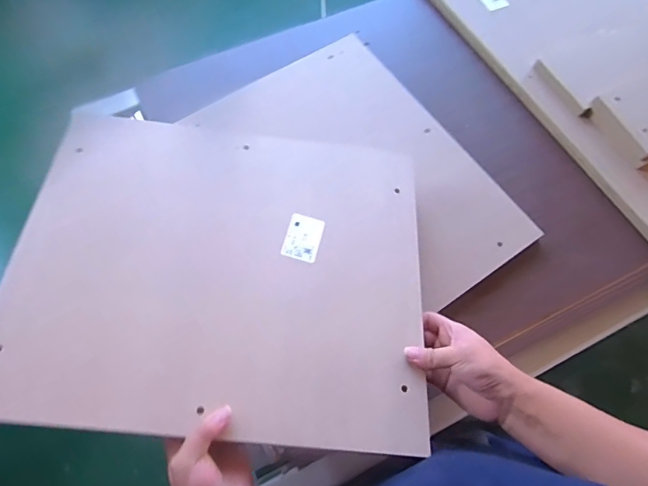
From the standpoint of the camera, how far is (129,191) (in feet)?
1.740

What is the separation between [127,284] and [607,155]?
71.9cm

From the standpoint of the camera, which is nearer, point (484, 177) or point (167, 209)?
point (167, 209)

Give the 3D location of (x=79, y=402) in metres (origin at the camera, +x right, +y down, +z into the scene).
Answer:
(-0.236, 0.154, 0.415)

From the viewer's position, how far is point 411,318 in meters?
0.517

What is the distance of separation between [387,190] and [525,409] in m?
0.303

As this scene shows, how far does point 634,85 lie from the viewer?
107.2 centimetres

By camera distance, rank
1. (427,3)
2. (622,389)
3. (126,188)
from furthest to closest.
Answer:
1. (622,389)
2. (427,3)
3. (126,188)

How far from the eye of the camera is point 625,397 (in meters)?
1.548

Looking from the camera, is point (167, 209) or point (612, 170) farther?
point (612, 170)

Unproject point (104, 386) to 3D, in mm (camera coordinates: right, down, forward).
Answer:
(-218, 142, 426)

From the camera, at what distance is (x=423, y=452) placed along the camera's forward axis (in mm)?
442

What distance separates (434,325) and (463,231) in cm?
19.9

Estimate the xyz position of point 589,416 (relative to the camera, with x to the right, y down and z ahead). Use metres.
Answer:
(0.248, 0.162, 0.425)

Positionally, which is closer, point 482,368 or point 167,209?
point 482,368

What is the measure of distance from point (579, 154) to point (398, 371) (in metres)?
0.491

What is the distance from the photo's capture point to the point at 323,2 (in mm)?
2070

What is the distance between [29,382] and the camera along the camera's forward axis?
1.355ft

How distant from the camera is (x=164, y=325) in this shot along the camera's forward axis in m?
0.470

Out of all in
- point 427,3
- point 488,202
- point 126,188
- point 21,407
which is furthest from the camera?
point 427,3

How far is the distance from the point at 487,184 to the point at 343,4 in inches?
64.83

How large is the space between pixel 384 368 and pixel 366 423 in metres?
0.063

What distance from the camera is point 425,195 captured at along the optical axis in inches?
27.04
